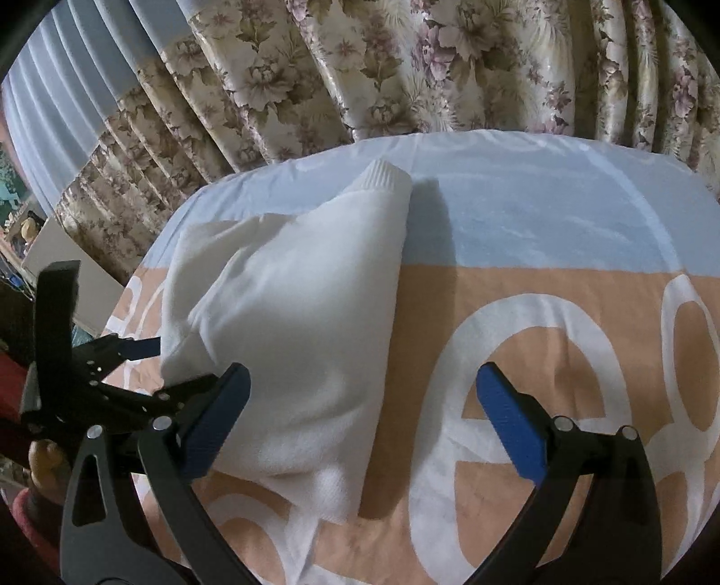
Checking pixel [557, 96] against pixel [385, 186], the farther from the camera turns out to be pixel [557, 96].
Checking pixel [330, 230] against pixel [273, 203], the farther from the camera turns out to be pixel [273, 203].
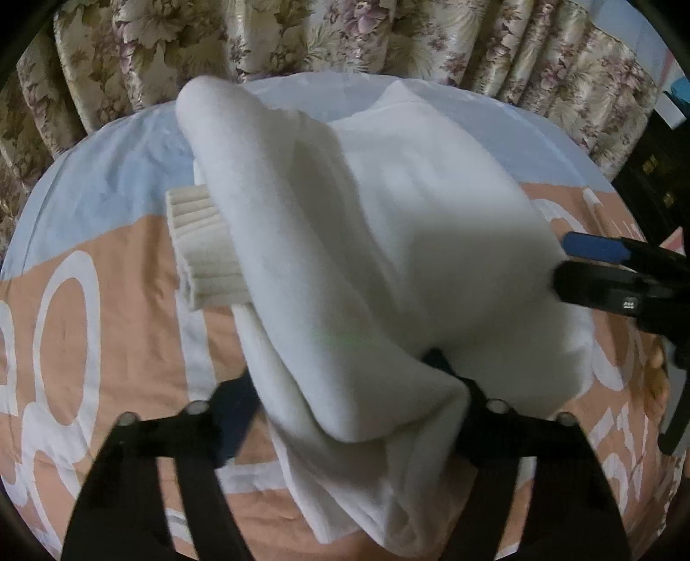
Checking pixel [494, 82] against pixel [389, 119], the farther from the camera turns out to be pixel [494, 82].
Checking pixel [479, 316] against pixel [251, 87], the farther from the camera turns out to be pixel [251, 87].
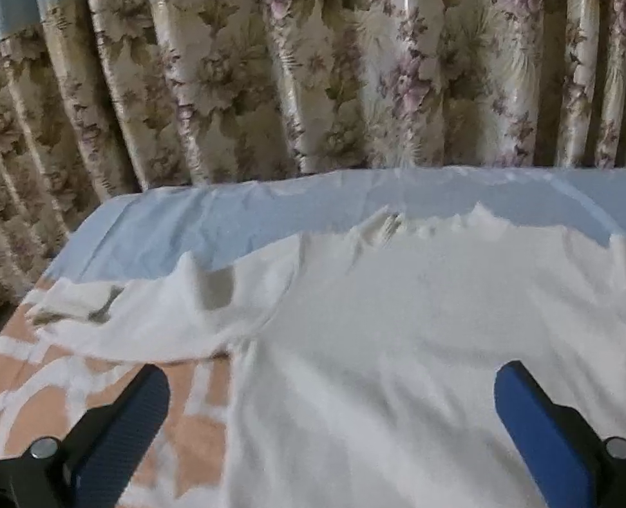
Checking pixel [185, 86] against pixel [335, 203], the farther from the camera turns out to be pixel [185, 86].
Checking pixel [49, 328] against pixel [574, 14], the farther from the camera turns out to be pixel [574, 14].
